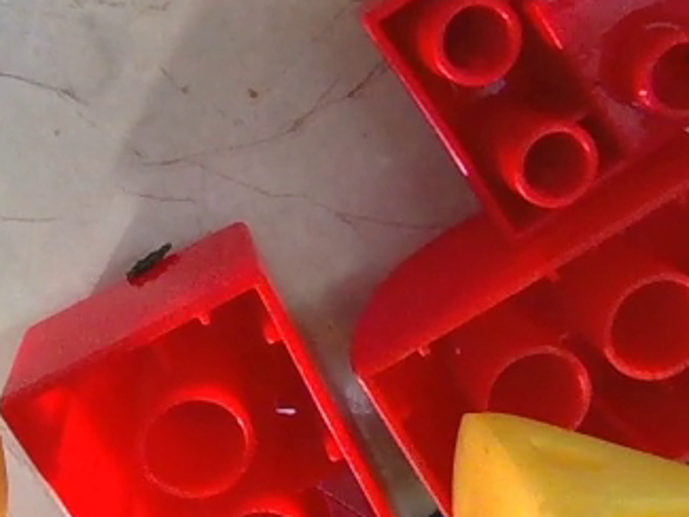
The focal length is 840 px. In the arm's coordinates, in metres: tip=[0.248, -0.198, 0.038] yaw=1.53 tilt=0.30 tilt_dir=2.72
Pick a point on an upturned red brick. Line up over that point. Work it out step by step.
Upturned red brick: pixel (215, 482)
Spot straight below the gripper: (228, 452)
Gap right in the picture ≈ -0.002 m
Gap up in the picture ≈ -0.003 m
Picture right, in the arm's axes = (cos(yaw), sin(yaw)) = (cos(1.53), sin(1.53)) = (0.041, 0.999)
Picture up, in the arm's axes = (-sin(yaw), cos(yaw)) = (-0.999, 0.041)
Move = gap right * picture right + gap up * picture up = -0.002 * (0.041, 0.999) + (-0.003) * (-0.999, 0.041) = (0.003, -0.002) m
New position = tip + move = (0.248, -0.198) + (0.003, -0.002) = (0.251, -0.200) m
Distance to move = sqrt(0.003^2 + (-0.002)^2) = 0.004 m
Lined up before moving (within 0.02 m)? 0.004 < 0.02, so yes
